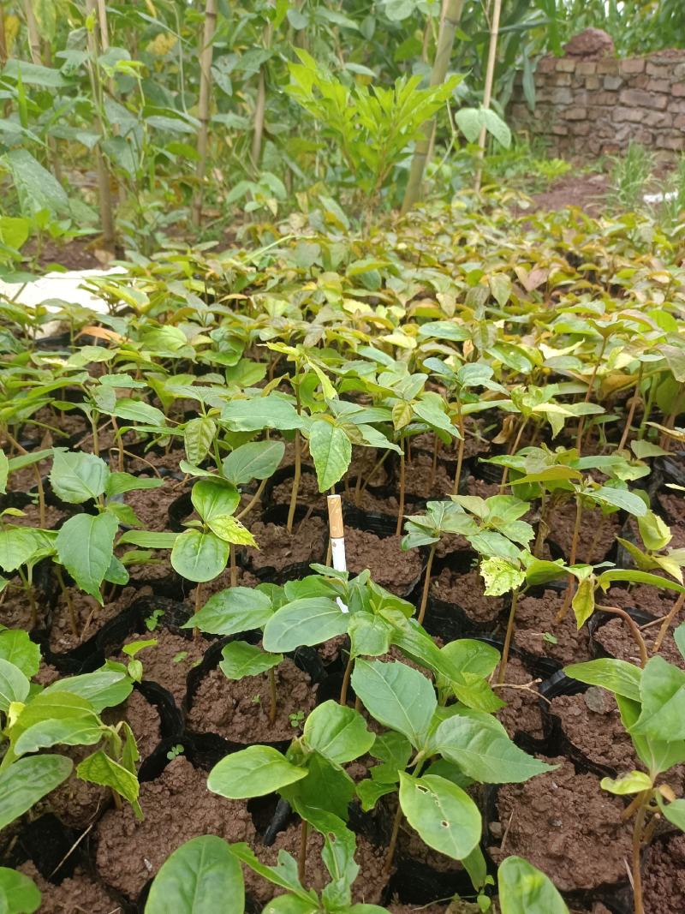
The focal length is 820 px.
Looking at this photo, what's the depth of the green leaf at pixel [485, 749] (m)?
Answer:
0.447 m.
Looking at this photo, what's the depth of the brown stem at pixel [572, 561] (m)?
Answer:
0.669 m.
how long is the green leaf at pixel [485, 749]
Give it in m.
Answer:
0.066 m.
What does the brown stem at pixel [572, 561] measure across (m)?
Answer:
0.004 m.
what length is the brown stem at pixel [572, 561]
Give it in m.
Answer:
0.102 m.
